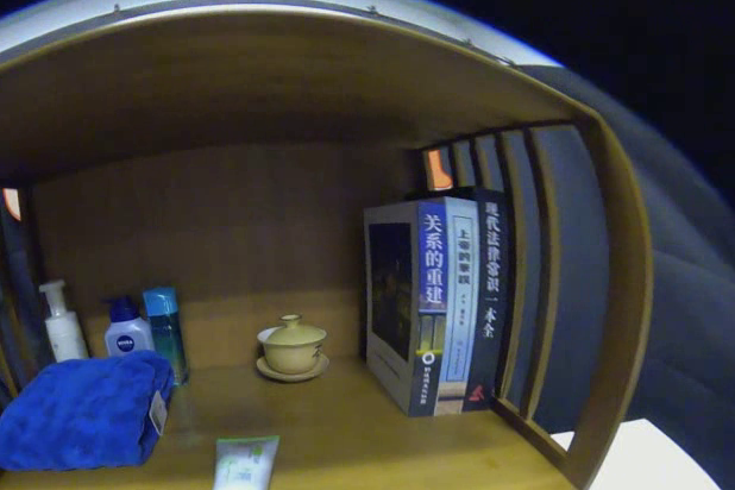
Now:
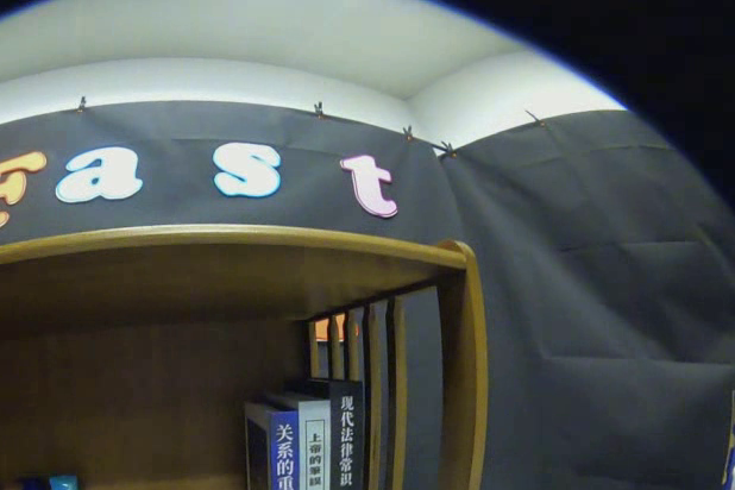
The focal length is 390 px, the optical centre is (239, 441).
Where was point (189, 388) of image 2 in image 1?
[300, 199]
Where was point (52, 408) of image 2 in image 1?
[142, 225]
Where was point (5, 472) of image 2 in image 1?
[88, 298]
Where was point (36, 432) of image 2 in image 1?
[123, 252]
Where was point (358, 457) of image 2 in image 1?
[504, 266]
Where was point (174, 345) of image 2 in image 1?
[279, 157]
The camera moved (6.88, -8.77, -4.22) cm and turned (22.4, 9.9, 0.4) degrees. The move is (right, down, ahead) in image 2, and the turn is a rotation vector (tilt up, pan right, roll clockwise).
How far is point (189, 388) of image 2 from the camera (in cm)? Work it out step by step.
Same point in image 1: (300, 199)
Lens distortion: too large to triangulate
Depth by eye ≈ 56.6 cm
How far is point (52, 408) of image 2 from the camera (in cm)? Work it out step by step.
Same point in image 1: (142, 225)
Lens distortion: too large to triangulate
Depth by eye ≈ 53.6 cm
